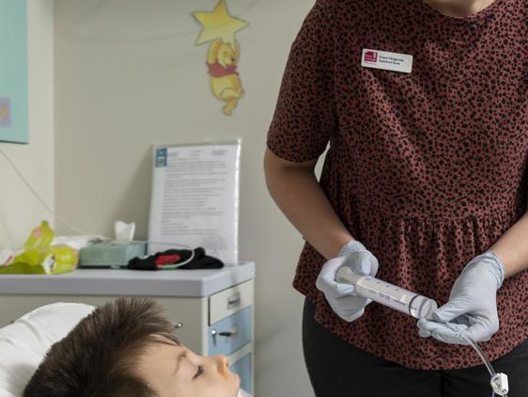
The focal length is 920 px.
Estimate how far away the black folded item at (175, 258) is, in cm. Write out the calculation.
Edge pixels: (126, 265), (223, 263)
Real size ≈ 25.5 cm
Apparent size = √((223 - 126)² + (265 - 263)²) = 97 px
Distance = focal length · real size / apparent size = 920 · 25.5 / 97 = 241.9 cm
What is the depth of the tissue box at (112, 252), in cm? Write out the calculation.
Edge pixels: (78, 254), (146, 254)
Real size ≈ 17.9 cm
Apparent size = 146 - 78 = 68 px
Distance = focal length · real size / apparent size = 920 · 17.9 / 68 = 242.2 cm
